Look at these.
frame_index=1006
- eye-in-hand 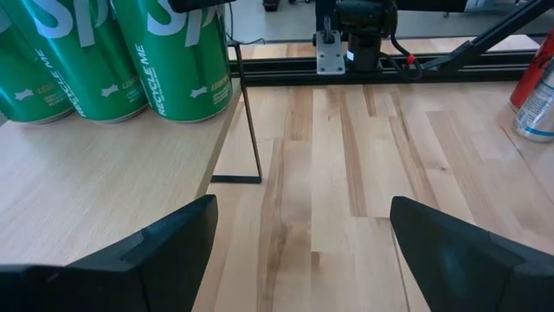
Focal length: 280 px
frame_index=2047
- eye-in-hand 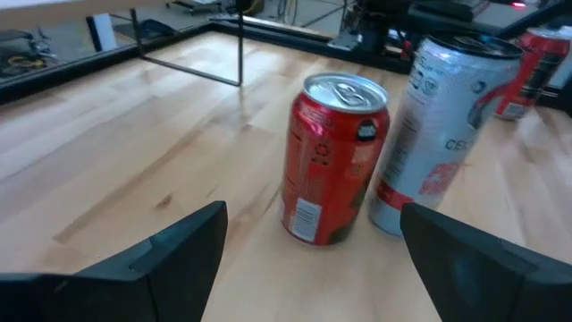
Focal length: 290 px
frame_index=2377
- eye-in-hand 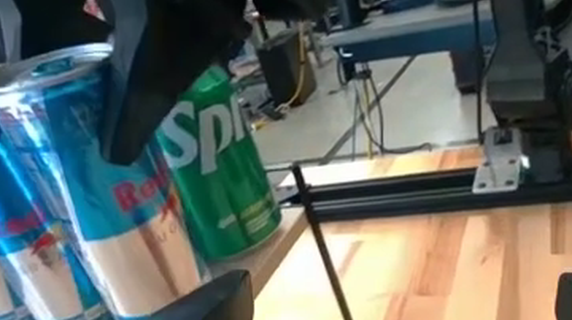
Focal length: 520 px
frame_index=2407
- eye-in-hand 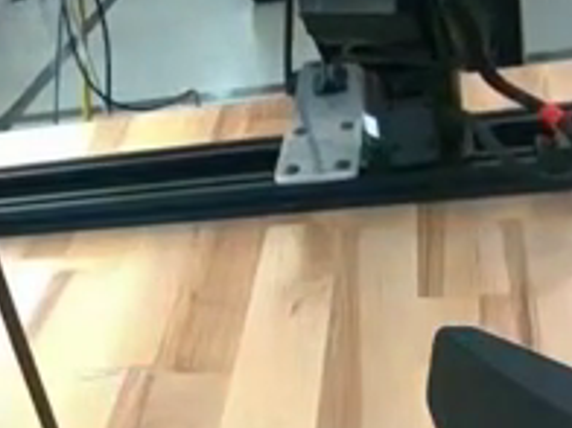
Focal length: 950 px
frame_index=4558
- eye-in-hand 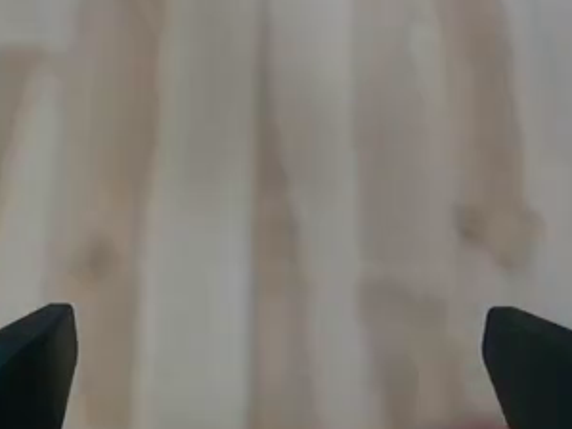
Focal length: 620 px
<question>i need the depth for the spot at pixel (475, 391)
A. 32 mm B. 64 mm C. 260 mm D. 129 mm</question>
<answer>C</answer>
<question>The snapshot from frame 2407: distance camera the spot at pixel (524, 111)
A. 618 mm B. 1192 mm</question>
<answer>A</answer>
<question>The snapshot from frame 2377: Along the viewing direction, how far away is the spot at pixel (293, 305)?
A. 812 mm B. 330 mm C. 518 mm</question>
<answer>C</answer>
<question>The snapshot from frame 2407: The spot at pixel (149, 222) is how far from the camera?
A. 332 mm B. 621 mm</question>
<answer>B</answer>
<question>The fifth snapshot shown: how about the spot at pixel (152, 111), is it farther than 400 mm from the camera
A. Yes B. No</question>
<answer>B</answer>
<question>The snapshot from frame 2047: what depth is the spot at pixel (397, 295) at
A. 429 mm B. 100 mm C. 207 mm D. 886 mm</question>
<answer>C</answer>
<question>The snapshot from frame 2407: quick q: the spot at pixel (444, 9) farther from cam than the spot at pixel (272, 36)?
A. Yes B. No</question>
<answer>B</answer>
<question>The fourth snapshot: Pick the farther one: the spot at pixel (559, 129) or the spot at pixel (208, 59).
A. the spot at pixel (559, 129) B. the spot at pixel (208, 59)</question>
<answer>B</answer>
